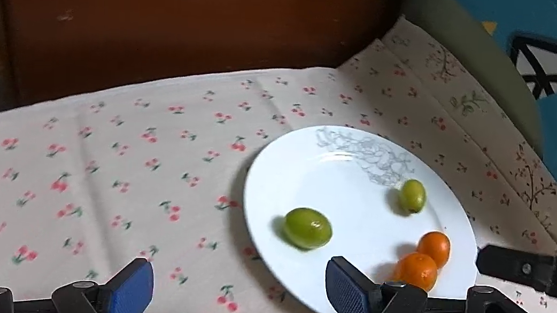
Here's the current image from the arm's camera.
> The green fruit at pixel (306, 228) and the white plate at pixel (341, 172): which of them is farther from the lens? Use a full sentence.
Between the green fruit at pixel (306, 228) and the white plate at pixel (341, 172), the object deeper in the scene is the white plate.
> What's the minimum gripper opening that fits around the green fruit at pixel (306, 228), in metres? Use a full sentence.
A grasp on the green fruit at pixel (306, 228) requires a jaw opening of about 0.034 metres.
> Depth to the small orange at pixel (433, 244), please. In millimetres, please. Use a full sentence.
From the lens, the small orange at pixel (433, 244) is about 268 millimetres away.
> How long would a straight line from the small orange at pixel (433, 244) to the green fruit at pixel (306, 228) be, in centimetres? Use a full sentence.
The small orange at pixel (433, 244) and the green fruit at pixel (306, 228) are 10.0 centimetres apart.
